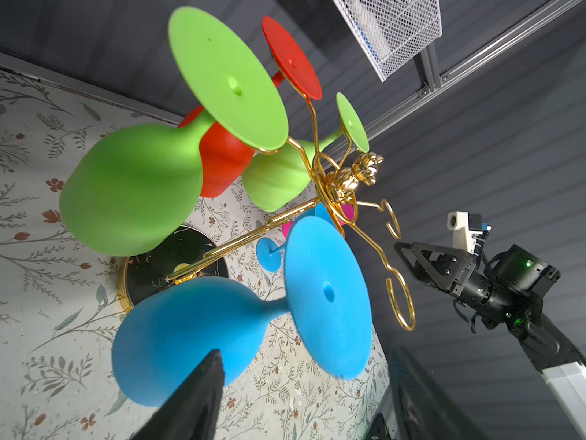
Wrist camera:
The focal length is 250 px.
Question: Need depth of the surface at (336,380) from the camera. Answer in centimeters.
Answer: Looks like 56.2 cm.

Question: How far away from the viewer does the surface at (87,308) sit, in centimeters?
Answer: 29.6 cm from the camera.

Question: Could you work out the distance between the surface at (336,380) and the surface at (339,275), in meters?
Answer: Best guess: 0.535 m.

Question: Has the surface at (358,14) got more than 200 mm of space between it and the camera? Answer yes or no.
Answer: Yes

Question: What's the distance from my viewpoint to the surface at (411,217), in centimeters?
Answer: Approximately 78.4 cm.

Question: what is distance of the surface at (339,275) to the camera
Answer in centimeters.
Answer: 13.9 cm.

